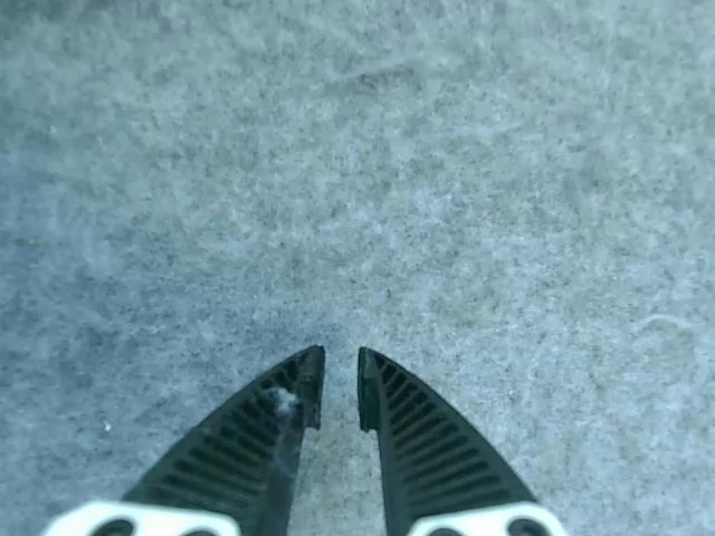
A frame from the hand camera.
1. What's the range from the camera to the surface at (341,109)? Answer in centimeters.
around 16.8 cm
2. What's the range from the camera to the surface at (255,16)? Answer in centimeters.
around 16.6 cm
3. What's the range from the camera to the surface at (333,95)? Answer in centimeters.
around 16.9 cm
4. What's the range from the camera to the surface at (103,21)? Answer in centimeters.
around 15.7 cm
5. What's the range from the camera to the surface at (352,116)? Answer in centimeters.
around 16.9 cm
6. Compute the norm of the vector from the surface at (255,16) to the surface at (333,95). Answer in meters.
around 0.036 m
